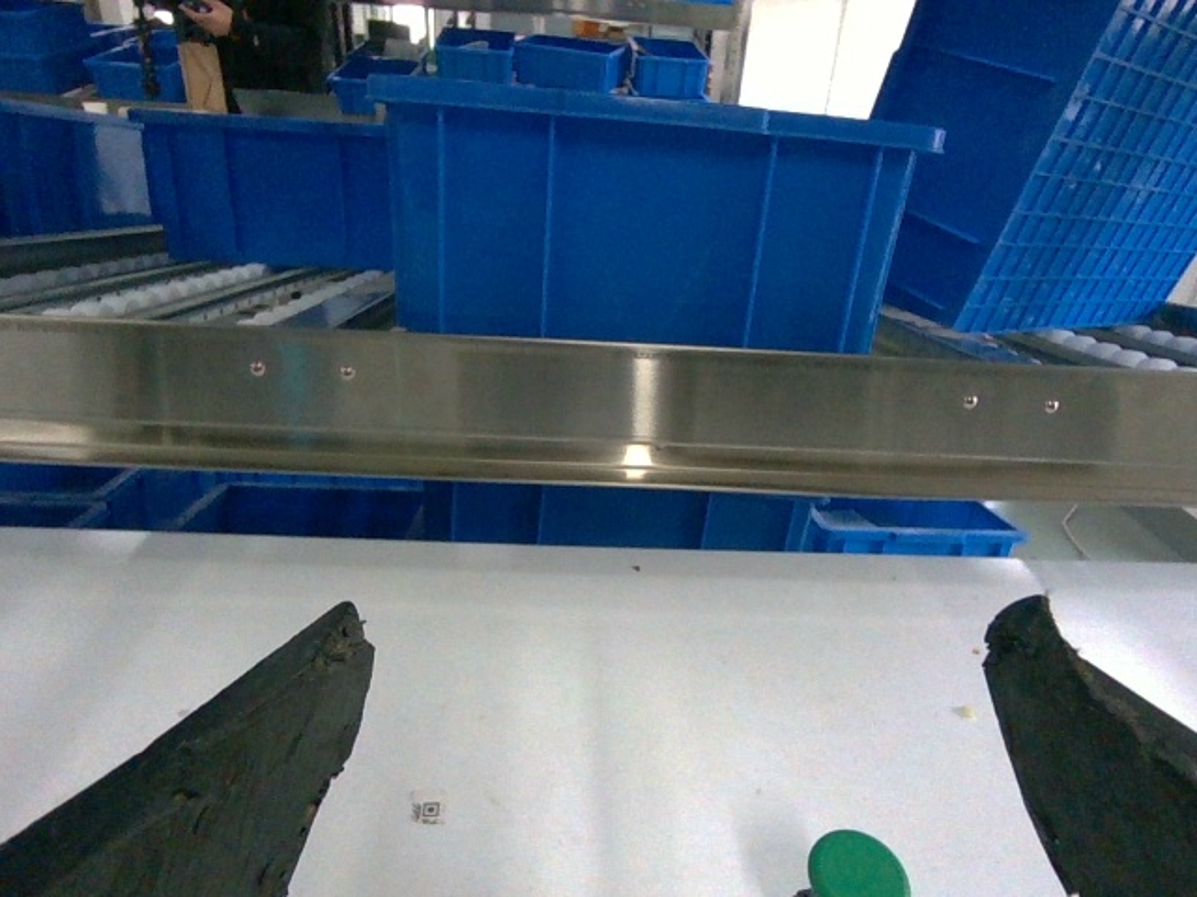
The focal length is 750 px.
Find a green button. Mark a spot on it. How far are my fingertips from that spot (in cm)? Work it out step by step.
Where the fingertips would meet: at (675, 626), depth: about 10.1 cm
Green button: at (850, 864), depth: about 29.9 cm
Ahead = object depth - fingertip depth = 29.9 - 10.1 = 19.8 cm
Right of the fingertips: about 8.9 cm
Down from the fingertips: about 14.2 cm
Distance = sqrt(ahead^2 + right^2 + down^2) = sqrt(19.8^2 + 8.9^2 + 14.2^2) = 25.9 cm
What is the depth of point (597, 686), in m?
0.459
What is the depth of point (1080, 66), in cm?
58.7
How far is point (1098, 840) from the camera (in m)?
0.080
